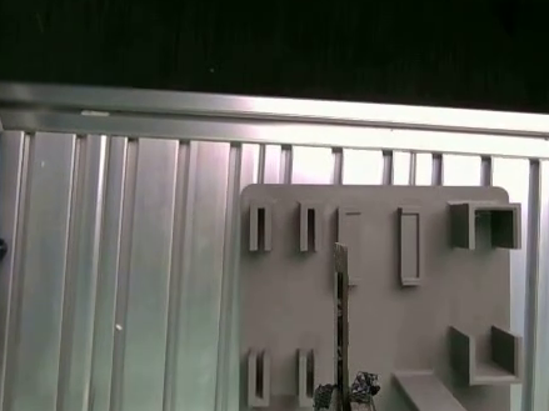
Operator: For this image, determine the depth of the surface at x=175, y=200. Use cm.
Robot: Depth: 38.7cm.
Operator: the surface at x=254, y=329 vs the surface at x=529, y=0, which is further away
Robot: The surface at x=529, y=0.
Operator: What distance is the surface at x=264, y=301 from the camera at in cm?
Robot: That's 37.7cm.
